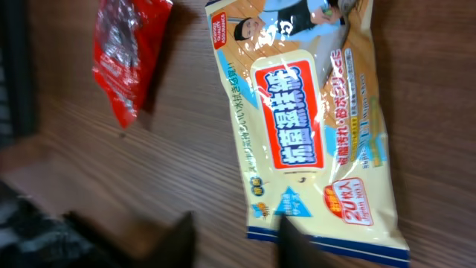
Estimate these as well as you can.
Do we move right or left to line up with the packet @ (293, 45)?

Right, I think.

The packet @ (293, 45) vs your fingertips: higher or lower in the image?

In the image, the packet @ (293, 45) appears higher than the fingertips.

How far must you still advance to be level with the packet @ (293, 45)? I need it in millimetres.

Around 106 millimetres to go.

